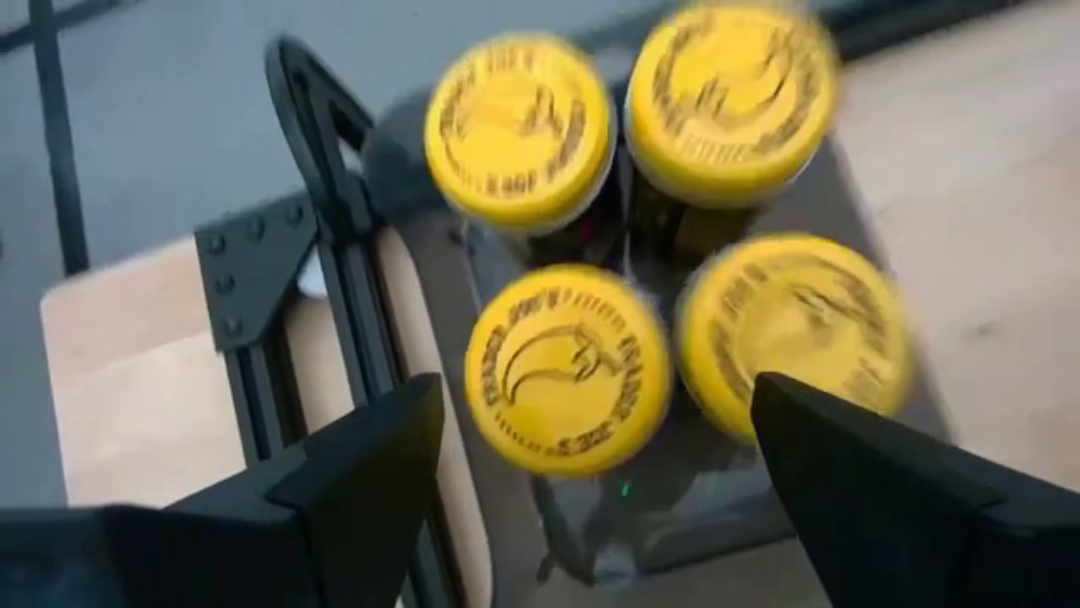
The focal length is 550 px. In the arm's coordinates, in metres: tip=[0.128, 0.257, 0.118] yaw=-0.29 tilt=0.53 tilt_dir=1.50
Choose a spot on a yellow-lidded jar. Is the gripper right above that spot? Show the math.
Yellow-lidded jar: pixel (567, 357)
Where the gripper would land: (597, 404)
Error right in the image ≈ -0.006 m
Error up in the image ≈ 0.011 m
Image right, in the arm's axes = (cos(yaw), sin(yaw)) = (cos(-0.29), sin(-0.29)) = (0.958, -0.286)
Image up, in the arm's axes = (-sin(yaw), cos(yaw)) = (0.286, 0.958)
Move = error right × image right + error up × image up = -0.006 × (0.958, -0.286) + 0.011 × (0.286, 0.958) = (-0.003, 0.012) m
Goal = tip + move = (0.128, 0.257) + (-0.003, 0.012) = (0.125, 0.269) m
Length of the move = √((-0.003)² + 0.012²) = 0.012 m
Lined up (within 0.02 m)? 0.012 < 0.02, so yes
